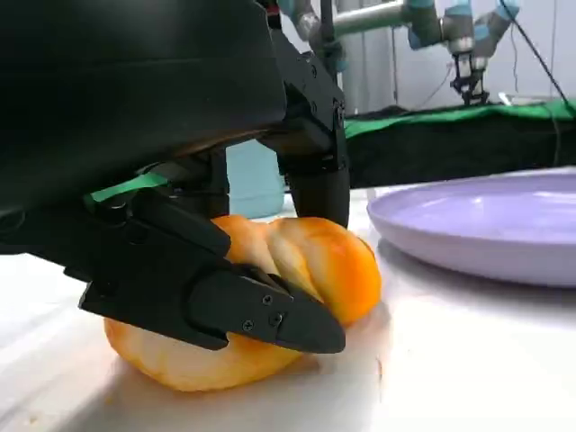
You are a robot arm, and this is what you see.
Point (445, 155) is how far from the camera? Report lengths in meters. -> Roughly 0.753 meters from the viewpoint.
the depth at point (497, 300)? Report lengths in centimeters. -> Approximately 15.2 centimeters.
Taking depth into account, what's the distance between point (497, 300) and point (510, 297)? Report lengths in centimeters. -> Around 0.7 centimeters, point to point.
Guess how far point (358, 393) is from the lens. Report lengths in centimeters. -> 10.7 centimeters or so.
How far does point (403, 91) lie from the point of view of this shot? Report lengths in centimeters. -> 197.4 centimeters or so.
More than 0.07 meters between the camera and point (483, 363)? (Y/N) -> Y.
